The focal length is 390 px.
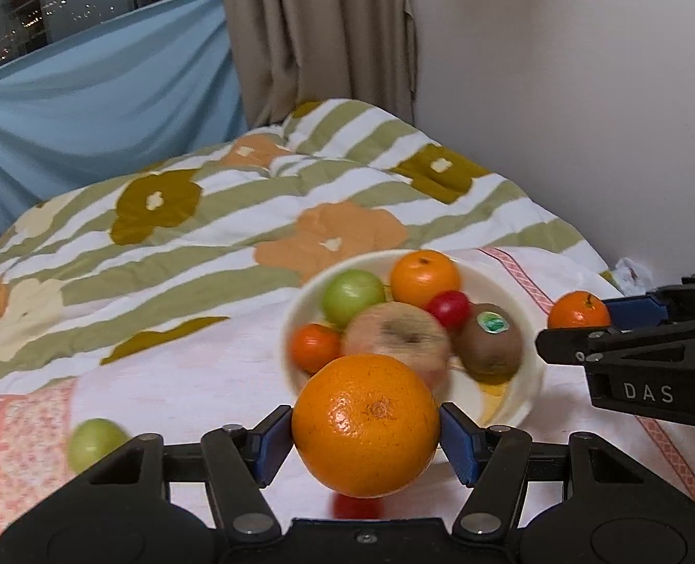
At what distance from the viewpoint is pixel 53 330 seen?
0.62 metres

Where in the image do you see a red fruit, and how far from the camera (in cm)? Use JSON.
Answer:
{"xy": [356, 506], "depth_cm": 20.9}

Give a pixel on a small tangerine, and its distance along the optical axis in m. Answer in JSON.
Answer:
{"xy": [315, 346], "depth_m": 0.275}

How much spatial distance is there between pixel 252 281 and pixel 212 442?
1.904ft

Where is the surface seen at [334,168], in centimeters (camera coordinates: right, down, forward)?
(-3.1, -26.4, 87.0)

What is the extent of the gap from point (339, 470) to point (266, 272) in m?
0.58

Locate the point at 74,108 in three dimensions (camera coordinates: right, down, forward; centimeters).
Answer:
(-98.7, -66.1, 103.2)

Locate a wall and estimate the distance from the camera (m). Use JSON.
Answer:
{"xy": [607, 96], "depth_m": 0.668}

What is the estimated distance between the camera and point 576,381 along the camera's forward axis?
27.2 centimetres

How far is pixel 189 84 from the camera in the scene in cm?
121.3

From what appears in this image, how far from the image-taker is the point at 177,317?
620mm

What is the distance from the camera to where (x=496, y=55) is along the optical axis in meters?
0.93

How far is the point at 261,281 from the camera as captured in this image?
658mm

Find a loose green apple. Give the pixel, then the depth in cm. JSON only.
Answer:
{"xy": [96, 442], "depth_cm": 21.1}

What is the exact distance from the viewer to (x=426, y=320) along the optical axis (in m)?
0.25

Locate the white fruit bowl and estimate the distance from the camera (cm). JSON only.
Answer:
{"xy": [299, 302], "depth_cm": 31.4}

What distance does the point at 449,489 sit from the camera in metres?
0.22

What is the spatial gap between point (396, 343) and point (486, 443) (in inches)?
5.11

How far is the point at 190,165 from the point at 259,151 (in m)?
0.22

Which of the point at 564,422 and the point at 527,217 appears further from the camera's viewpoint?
the point at 527,217

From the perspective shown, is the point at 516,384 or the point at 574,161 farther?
the point at 574,161

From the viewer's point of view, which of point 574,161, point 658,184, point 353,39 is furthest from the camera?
point 353,39

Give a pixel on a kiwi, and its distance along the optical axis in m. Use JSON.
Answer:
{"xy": [490, 344], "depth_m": 0.260}
